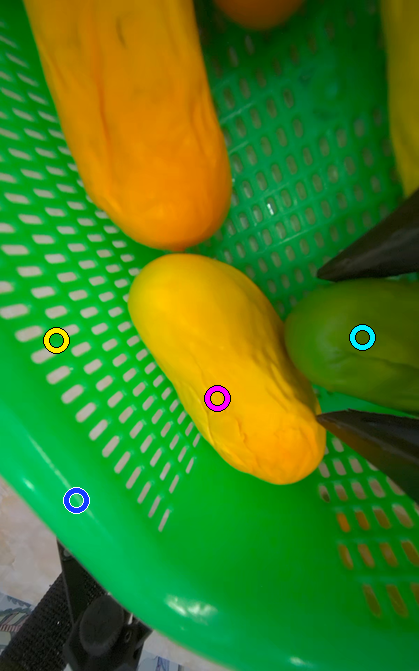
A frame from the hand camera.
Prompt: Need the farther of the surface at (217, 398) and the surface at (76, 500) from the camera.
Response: The surface at (217, 398).

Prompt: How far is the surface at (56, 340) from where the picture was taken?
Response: 0.078 m.

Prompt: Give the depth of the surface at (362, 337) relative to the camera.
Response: 0.071 m.

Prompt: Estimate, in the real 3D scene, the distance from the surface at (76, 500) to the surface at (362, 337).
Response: 0.094 m.

